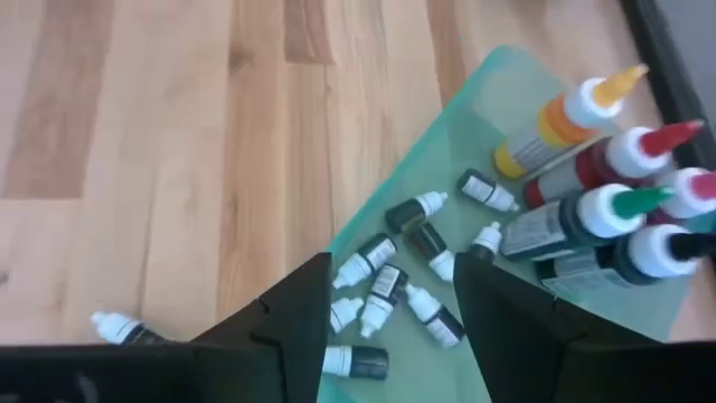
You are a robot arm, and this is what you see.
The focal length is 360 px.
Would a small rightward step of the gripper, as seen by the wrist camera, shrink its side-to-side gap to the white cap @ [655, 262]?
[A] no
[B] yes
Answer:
[B]
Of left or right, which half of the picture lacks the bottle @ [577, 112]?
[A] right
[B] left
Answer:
[B]
